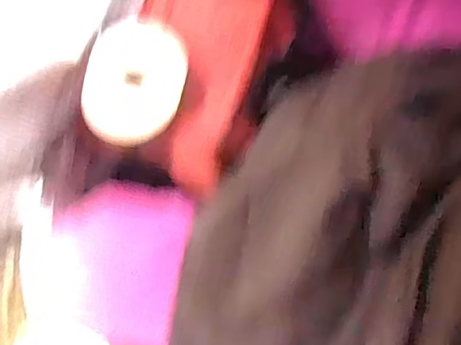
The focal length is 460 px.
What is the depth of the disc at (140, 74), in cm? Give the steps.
Endpoints: (134, 15), (134, 148)
Physical span ≈ 13.2 cm
Span in pixels = 148 - 15 = 133 px
Depth = focal length · physical span / span in pixels = 460 · 13.2 / 133 = 45.7 cm
